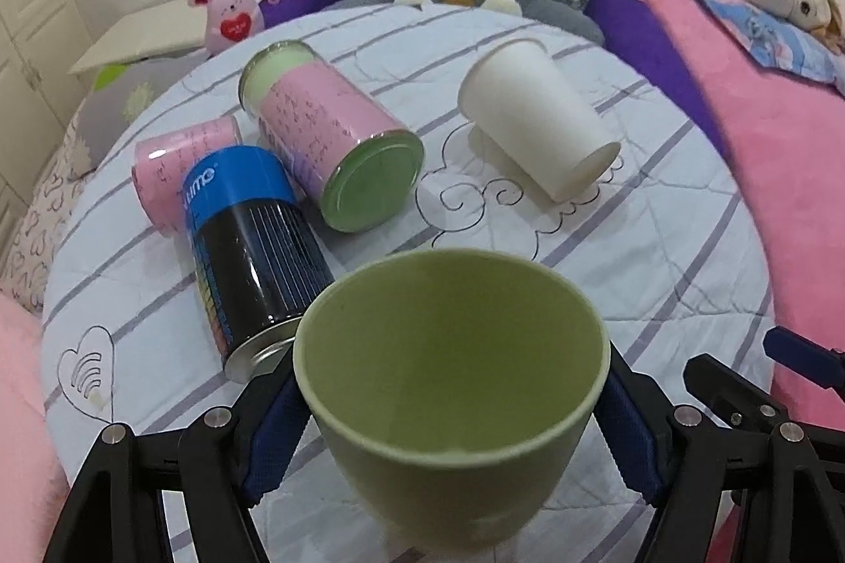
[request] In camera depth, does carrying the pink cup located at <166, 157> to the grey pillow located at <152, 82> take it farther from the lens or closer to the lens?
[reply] farther
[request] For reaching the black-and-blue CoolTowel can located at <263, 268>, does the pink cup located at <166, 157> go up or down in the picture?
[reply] down
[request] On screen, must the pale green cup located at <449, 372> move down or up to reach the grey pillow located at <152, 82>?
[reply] up
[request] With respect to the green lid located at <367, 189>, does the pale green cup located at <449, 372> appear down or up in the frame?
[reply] down
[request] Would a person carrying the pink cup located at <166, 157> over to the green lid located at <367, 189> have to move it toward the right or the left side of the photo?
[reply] right
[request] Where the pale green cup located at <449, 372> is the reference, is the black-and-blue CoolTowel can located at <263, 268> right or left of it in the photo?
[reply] left
